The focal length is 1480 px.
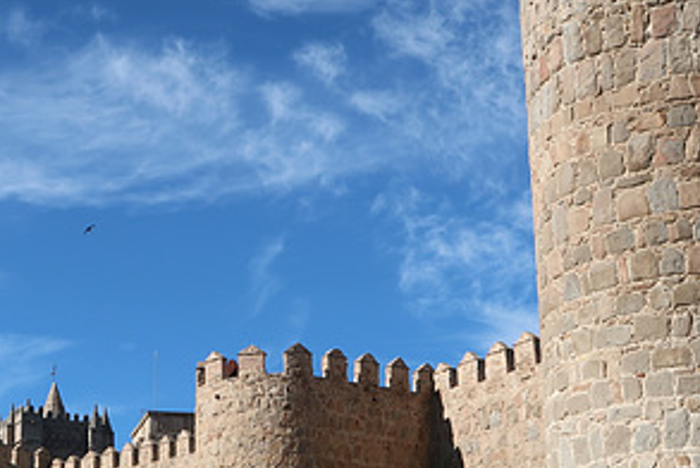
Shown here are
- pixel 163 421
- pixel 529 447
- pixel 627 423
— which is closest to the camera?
pixel 627 423

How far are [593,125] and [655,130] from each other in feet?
2.53

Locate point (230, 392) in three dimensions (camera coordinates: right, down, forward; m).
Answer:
(-2.32, 3.09, 28.55)

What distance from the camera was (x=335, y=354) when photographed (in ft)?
94.6

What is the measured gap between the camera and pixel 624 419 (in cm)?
1676

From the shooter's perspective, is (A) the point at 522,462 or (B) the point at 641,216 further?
(A) the point at 522,462

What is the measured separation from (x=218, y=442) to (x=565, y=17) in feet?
43.0

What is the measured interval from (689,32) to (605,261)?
279cm

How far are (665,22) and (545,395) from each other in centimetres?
459

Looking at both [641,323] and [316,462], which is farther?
[316,462]

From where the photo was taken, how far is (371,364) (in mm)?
29397

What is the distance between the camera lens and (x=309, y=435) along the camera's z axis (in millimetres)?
27910

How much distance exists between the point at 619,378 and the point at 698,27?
415 cm

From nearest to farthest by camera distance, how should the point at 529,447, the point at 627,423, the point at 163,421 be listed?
the point at 627,423
the point at 529,447
the point at 163,421

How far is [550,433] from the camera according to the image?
17846 mm

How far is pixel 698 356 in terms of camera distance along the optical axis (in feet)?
54.3

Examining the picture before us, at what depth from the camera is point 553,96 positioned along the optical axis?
18.5 meters

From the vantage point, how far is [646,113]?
1749 centimetres

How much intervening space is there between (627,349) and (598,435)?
103 centimetres

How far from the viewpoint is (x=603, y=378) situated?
17.1 meters

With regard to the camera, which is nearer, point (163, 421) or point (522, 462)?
point (522, 462)

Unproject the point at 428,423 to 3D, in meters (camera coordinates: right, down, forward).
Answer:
(1.58, 3.82, 29.79)

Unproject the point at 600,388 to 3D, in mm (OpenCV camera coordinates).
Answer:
(2850, 1765, 17092)
